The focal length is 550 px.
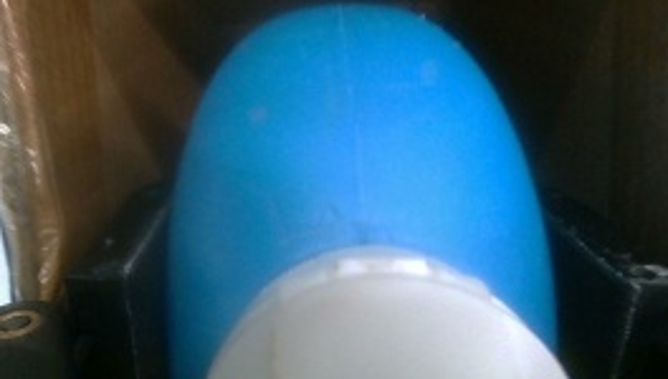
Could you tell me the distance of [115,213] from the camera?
87mm

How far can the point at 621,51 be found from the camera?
3.77 inches

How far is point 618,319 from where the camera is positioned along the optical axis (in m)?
0.07

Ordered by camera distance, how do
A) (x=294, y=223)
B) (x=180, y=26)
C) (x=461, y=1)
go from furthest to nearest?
(x=461, y=1), (x=180, y=26), (x=294, y=223)

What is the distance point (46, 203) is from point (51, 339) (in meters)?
0.02

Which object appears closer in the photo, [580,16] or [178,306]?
[178,306]

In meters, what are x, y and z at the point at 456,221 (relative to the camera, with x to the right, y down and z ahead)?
(0.015, 0.004, 0.069)

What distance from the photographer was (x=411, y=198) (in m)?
0.07

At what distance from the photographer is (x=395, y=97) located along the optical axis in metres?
0.07

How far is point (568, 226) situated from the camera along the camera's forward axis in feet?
0.27

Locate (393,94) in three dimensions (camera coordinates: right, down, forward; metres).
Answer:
(0.008, -0.012, 0.073)

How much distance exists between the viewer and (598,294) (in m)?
0.07

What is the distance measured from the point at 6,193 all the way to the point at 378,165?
50 millimetres

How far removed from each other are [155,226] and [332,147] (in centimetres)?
2.8

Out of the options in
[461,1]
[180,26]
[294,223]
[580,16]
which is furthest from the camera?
[461,1]

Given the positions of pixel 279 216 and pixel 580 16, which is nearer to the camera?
pixel 279 216

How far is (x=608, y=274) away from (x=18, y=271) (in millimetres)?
74

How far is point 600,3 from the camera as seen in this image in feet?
0.33

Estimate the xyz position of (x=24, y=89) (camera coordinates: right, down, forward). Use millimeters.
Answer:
(-42, -14, 72)

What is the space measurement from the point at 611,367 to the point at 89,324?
0.213 feet

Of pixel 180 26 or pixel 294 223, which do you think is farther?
pixel 180 26

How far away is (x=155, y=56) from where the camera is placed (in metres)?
0.12
